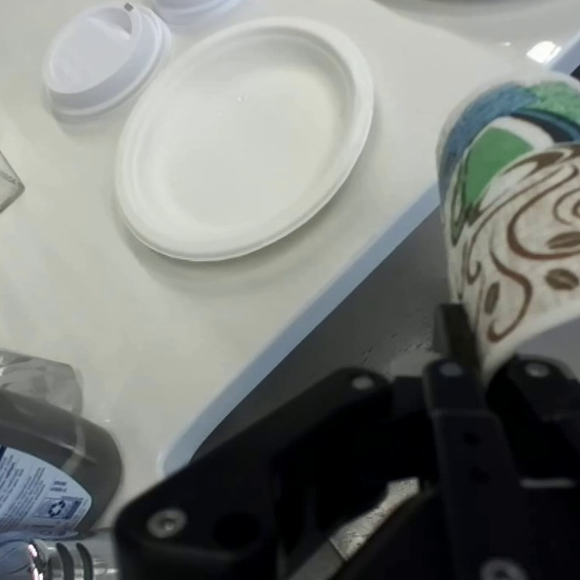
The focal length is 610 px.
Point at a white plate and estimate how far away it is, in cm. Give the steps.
Position in the image: (244, 135)
Endpoints: (130, 229), (357, 49)
Apparent span = √((357 − 130)² + (229 − 49)²) = 290 px
Real span ≈ 15.1 cm
Depth = focal length × real span / apparent span = 610 × 15.1 / 290 = 31.8 cm
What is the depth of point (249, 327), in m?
0.287
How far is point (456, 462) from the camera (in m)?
0.092
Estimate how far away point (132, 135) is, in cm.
34.5
